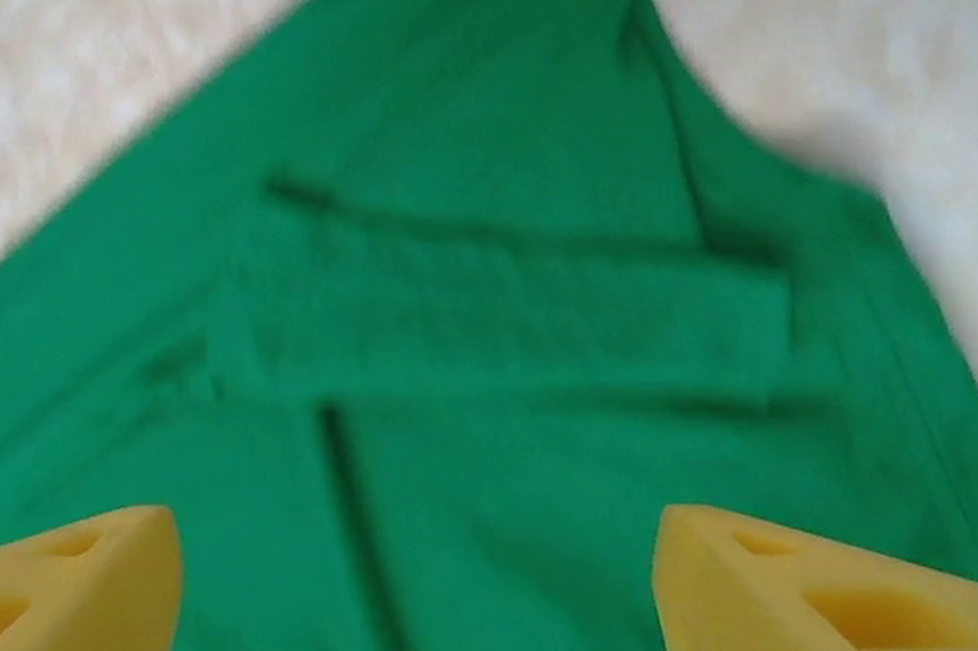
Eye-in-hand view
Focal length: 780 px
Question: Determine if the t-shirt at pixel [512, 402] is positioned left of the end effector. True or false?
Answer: false

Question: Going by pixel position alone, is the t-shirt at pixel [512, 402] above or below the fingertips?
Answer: above

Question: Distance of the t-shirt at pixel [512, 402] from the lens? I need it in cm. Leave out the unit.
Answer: 23.6

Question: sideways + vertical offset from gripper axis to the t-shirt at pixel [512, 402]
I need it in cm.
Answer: 3.0 to the right and 7.1 down

